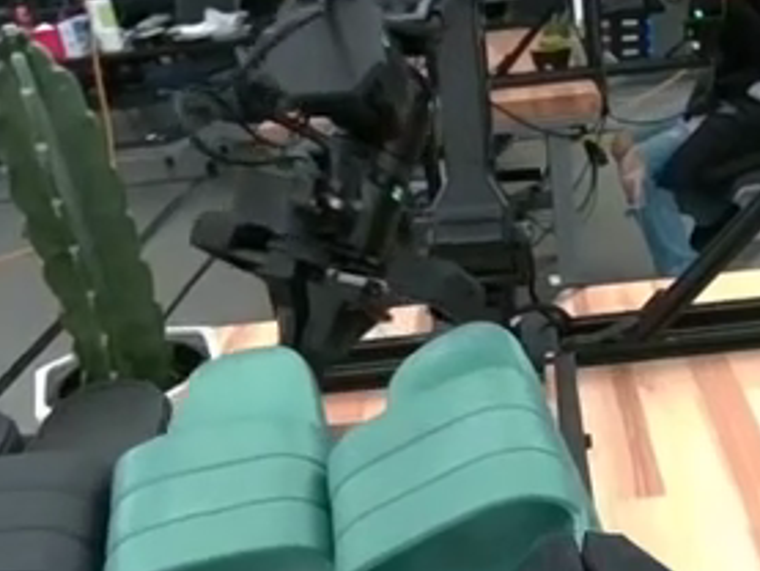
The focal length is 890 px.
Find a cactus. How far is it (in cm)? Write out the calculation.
Position in the image: (69, 204)
Edge pixels: (28, 230), (125, 190)
Size in the image = sqrt((125 - 28)^2 + (230 - 190)^2) = 105 px
Physical size ≈ 6.6 cm
Depth = focal length * physical size / size in the image = 890 * 6.6 / 105 = 55.9 cm
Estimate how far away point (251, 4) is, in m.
4.212
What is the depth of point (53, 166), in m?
0.559
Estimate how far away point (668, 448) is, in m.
0.736
